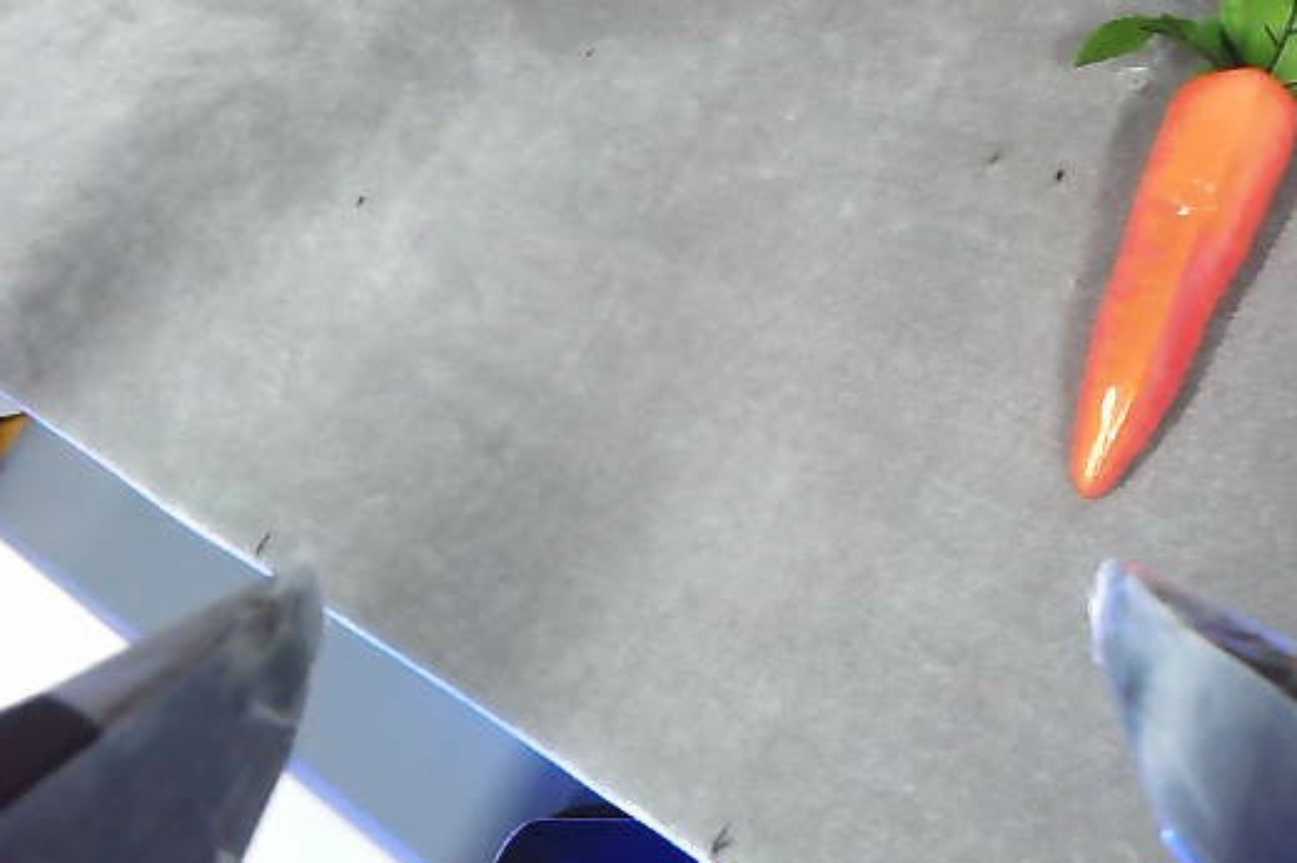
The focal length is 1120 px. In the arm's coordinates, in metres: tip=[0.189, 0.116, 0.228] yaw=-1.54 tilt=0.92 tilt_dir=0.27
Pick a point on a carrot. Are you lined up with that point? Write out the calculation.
Carrot: at (1186, 268)
Going straight down, the gripper lands at: (935, 837)
Offset right in the image ≈ 0.092 m
Offset up in the image ≈ 0.152 m
Image right, in the arm's axes = (cos(yaw), sin(yaw)) = (cos(-1.54), sin(-1.54)) = (0.031, -1.000)
Image up, in the arm's axes = (-sin(yaw), cos(yaw)) = (1.000, 0.031)
Move = offset right · image right + offset up · image up = 0.092 · (0.031, -1.000) + 0.152 · (1.000, 0.031) = (0.155, -0.087) m
Target = tip + move = (0.189, 0.116) + (0.155, -0.087) = (0.344, 0.029) m
Length of the move = √(0.155² + (-0.087)²) = 0.178 m
Lined up (within 0.02 m)? 0.178 ≥ 0.02, so no
